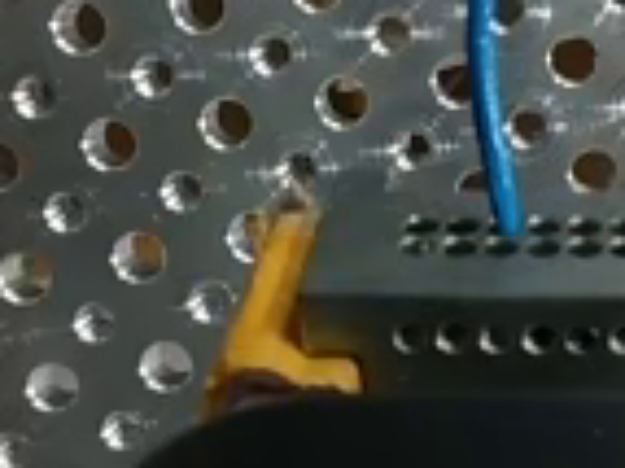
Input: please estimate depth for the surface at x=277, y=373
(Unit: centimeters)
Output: I'd estimate 11.8 cm.
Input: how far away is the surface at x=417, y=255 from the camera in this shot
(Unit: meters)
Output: Close to 0.123 m.
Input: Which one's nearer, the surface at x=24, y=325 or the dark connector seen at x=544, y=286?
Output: It looks like the dark connector seen at x=544, y=286 is nearer.
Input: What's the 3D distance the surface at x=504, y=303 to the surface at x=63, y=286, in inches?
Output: I get 5.4 in.
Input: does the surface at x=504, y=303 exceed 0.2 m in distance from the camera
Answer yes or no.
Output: no
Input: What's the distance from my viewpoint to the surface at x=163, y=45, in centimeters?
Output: Around 22.7 cm.
